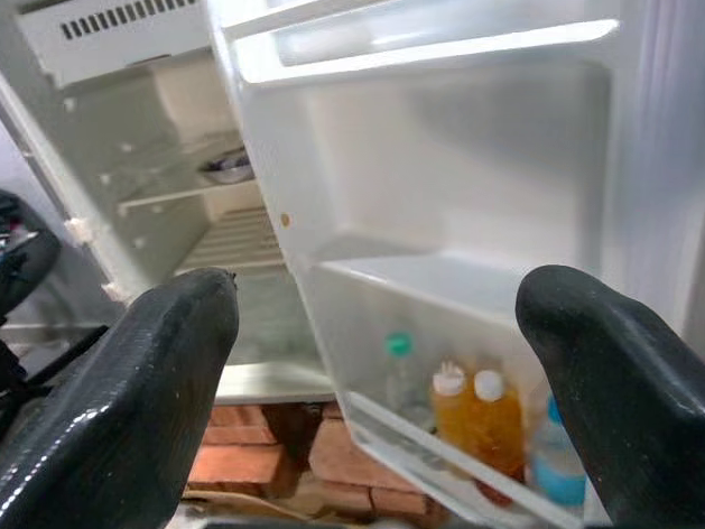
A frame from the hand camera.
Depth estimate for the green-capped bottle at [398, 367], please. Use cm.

Its depth is about 59.1 cm.

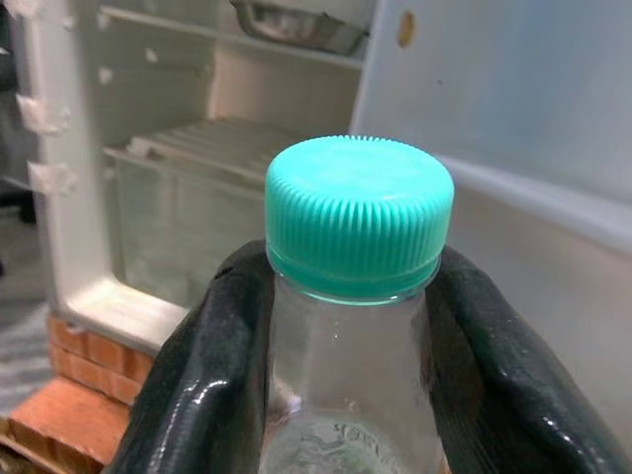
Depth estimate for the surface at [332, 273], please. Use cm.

Its depth is about 6.4 cm.

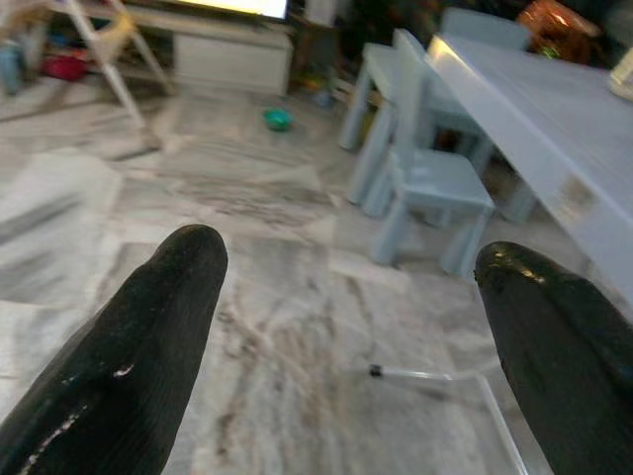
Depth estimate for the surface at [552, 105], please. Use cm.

Its depth is about 43.1 cm.

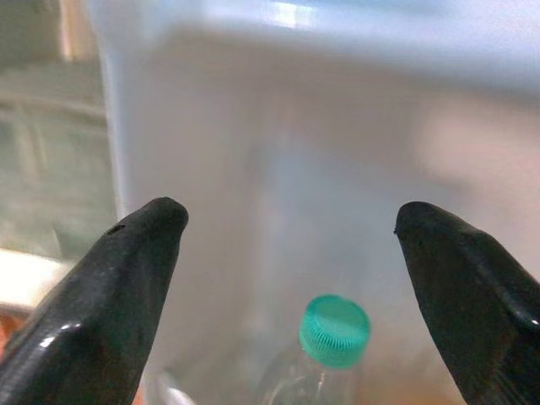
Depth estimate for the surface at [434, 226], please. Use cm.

Its depth is about 8.2 cm.

